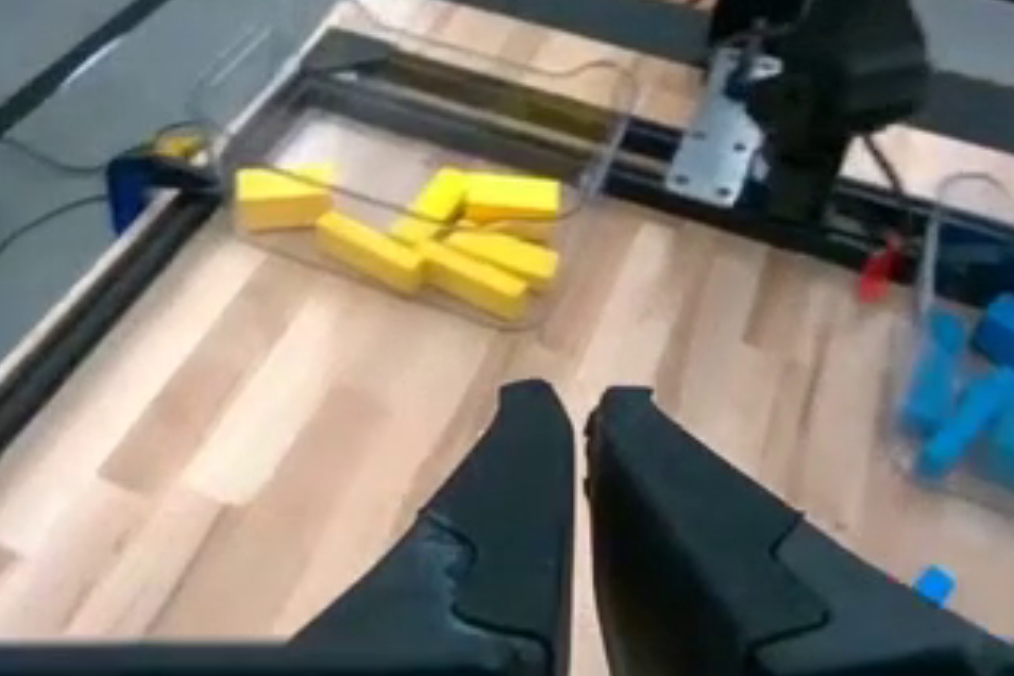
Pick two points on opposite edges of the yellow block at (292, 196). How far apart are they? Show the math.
True span ~ 6.3 cm
Edge pixels: (233, 202), (328, 194)
Apparent span = sqrt((328 - 233)**2 + (202 - 194)**2) = 95 px
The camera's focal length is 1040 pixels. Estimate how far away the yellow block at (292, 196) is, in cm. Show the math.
Depth = focal length * true span / apparent span = 1040 * 6.3 / 95 = 69.0 cm
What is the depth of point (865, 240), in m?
0.71
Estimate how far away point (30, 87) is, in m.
2.20
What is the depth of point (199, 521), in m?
0.55
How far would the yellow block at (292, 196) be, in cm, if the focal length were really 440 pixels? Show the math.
Depth = focal length * true span / apparent span = 440 * 6.3 / 95 = 29.2 cm
